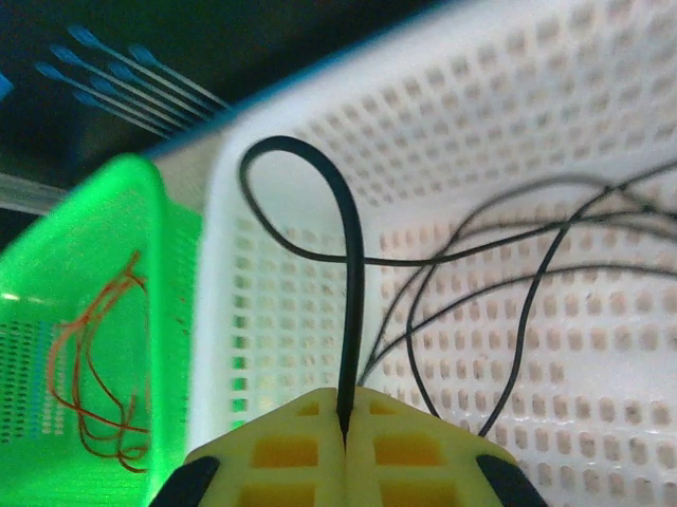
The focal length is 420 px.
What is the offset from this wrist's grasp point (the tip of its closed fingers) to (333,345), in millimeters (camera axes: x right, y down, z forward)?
(-5, 18, 154)

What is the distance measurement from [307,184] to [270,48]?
0.588 ft

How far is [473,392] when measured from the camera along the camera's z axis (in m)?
0.220

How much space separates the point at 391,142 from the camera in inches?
8.14

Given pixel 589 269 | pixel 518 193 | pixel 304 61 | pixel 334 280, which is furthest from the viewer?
pixel 304 61

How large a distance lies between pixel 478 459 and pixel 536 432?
6.55 inches

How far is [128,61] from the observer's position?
0.361 meters

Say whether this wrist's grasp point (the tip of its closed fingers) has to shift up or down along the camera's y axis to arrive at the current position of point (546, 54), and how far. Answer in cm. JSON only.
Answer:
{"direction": "up", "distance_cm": 10.9}

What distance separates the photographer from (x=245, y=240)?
8.65 inches

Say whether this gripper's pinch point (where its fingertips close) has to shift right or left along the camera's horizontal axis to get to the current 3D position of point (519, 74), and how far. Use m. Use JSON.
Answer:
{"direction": "right", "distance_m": 0.068}

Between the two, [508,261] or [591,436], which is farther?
[508,261]

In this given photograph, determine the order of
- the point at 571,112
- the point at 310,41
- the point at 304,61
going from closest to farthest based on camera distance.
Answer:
1. the point at 571,112
2. the point at 310,41
3. the point at 304,61

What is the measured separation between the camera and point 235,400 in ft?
0.674

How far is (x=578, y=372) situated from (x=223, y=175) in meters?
0.200

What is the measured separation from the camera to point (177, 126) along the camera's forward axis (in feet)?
1.514

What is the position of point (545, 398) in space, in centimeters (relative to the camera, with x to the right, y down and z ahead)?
(10.0, 6.8, 19.9)

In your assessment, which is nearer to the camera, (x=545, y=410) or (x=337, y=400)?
(x=337, y=400)

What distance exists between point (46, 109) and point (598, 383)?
0.542m

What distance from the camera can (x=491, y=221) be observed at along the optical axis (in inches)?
8.93

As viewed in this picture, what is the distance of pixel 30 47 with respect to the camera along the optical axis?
34.4 cm

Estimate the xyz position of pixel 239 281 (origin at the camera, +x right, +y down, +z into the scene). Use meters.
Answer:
(-0.052, 0.012, 0.216)

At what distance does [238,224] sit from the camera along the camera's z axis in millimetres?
218

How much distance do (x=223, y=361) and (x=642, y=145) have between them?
22.0cm

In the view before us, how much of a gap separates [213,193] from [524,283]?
0.169 m

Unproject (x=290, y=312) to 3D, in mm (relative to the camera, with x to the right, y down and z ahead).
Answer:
(-28, 30, 232)

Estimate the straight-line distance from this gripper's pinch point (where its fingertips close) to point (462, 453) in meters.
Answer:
0.035

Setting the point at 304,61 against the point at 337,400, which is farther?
the point at 304,61
